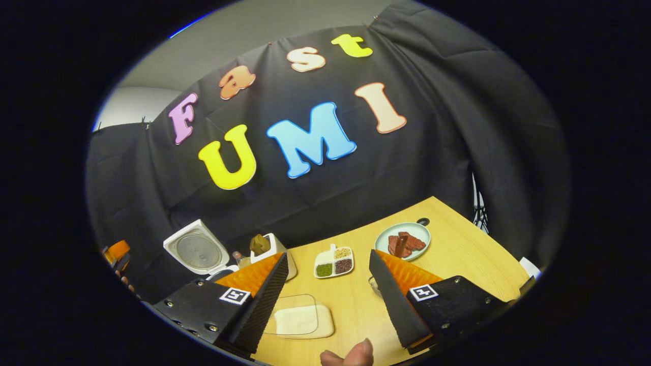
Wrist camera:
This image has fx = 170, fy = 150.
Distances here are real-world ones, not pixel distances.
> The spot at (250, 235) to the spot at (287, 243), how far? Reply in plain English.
Approximately 226 millimeters.
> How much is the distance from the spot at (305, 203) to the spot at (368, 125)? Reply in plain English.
About 529 millimeters.
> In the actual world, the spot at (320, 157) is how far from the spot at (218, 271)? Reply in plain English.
Approximately 760 millimeters.
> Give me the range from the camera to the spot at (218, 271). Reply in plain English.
It's about 493 millimeters away.
